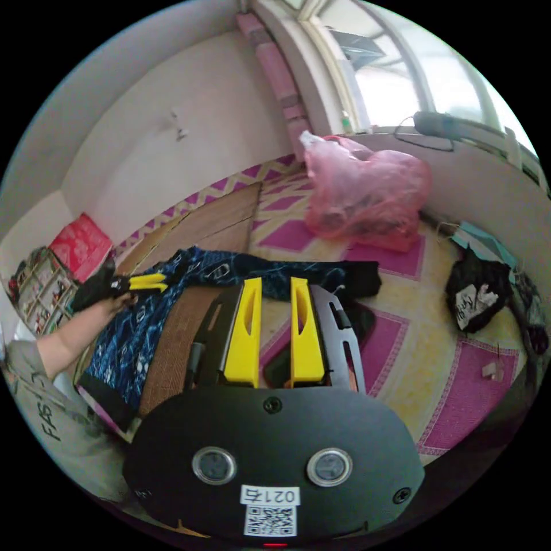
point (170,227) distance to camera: 1.442 metres
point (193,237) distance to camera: 0.859 metres
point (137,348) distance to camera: 0.352 metres
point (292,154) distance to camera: 1.463 metres
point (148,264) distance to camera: 0.827 metres
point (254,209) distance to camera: 0.855 metres
